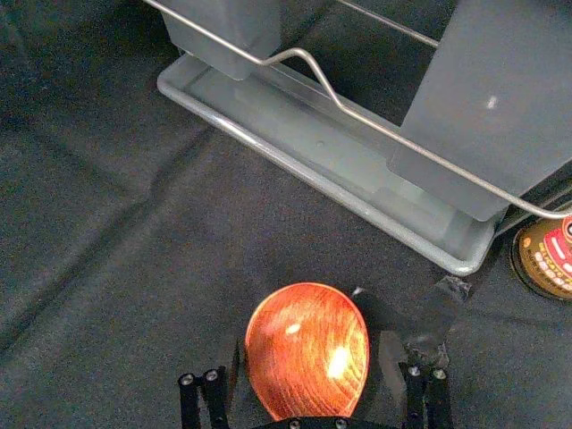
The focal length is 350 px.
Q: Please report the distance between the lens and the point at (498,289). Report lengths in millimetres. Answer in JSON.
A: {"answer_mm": 204}
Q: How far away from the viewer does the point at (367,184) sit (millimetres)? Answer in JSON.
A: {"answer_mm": 223}
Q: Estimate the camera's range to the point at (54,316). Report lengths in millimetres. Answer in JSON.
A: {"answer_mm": 200}
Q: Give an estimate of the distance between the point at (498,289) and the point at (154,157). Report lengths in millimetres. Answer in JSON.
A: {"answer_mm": 230}
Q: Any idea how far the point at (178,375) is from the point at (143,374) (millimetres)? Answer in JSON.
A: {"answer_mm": 19}
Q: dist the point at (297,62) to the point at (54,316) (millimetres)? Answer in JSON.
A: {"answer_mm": 236}
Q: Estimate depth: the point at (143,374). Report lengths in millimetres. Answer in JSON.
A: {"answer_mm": 189}
